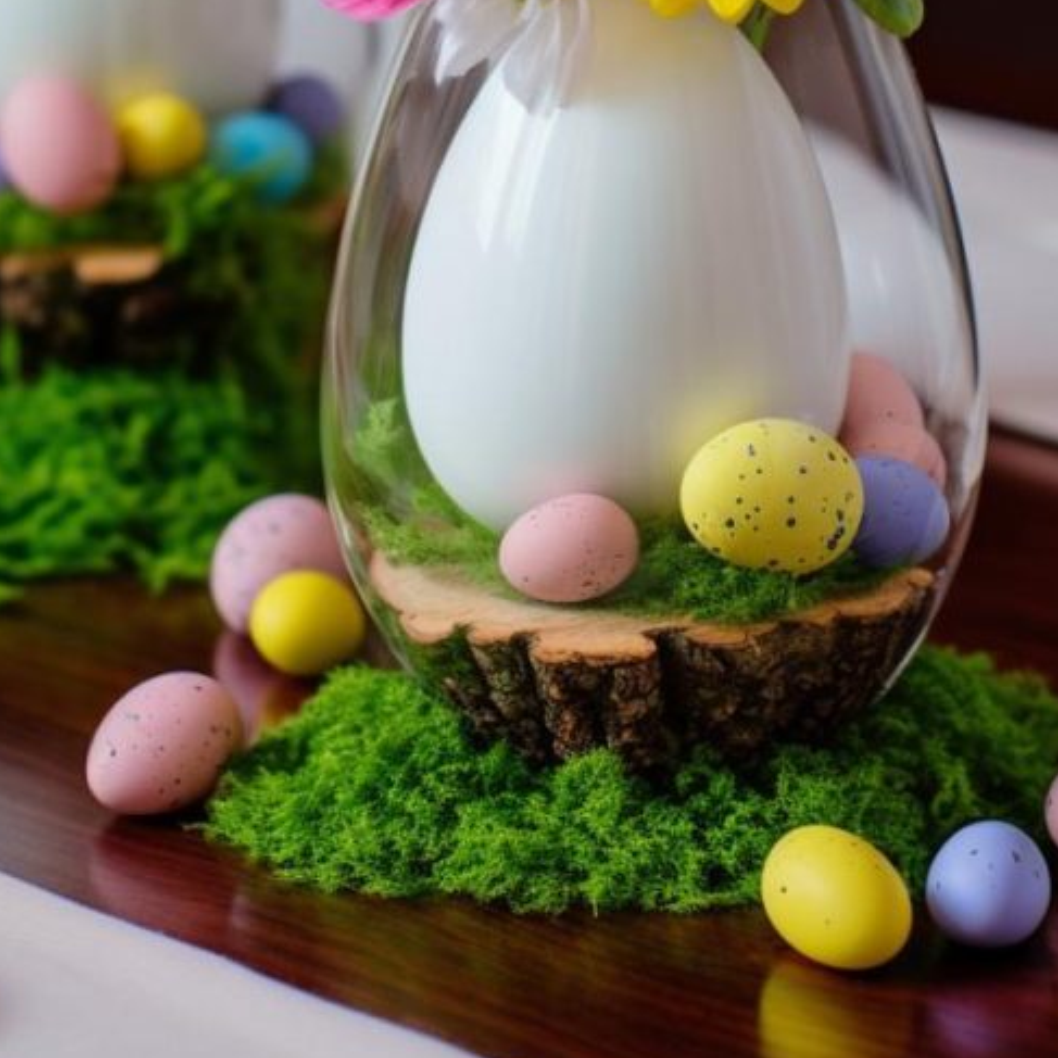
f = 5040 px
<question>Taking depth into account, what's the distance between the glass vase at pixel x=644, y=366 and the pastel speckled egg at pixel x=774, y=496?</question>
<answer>1.4 inches</answer>
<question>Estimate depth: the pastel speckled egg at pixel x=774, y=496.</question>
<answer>38.5 inches</answer>
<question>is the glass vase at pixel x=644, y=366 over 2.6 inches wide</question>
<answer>yes</answer>
